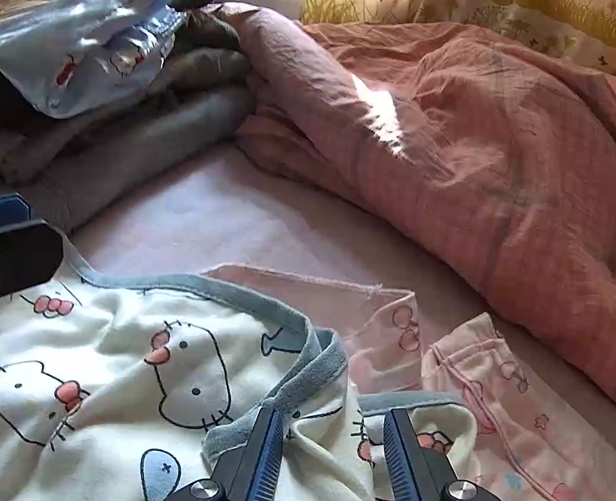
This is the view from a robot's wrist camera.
Give the depth of the pale pink printed garment @ 546,436 relative to the camera.
1: 14 centimetres
2: 31 centimetres
3: 67 centimetres
-> 1: 14 centimetres
What depth would a depth sensor at the camera report for the pants @ 102,399?
1: 6 centimetres
2: 11 centimetres
-> 2: 11 centimetres
Depth estimate for the grey-blue waistband @ 272,314, please.
1: 59 centimetres
2: 24 centimetres
3: 15 centimetres
4: 38 centimetres
-> 3: 15 centimetres
How far back from the lens is the rumpled pink quilt @ 515,168?
1: 3 centimetres
2: 11 centimetres
3: 21 centimetres
4: 5 centimetres
-> 3: 21 centimetres
I'd like the distance from the camera to the point at 287,44.
1: 20 centimetres
2: 8 centimetres
3: 13 centimetres
4: 33 centimetres
-> 4: 33 centimetres
the depth at the pink bed sheet @ 211,229?
1: 25 centimetres
2: 11 centimetres
3: 54 centimetres
4: 119 centimetres
-> 1: 25 centimetres
Please tell me the depth of the point at 280,226 as seen from the camera.
1: 51 centimetres
2: 26 centimetres
-> 2: 26 centimetres
For this image, is the camera closer to the point at 592,189 or not, when compared with the point at 477,378?
1: Yes
2: No
-> 2: No
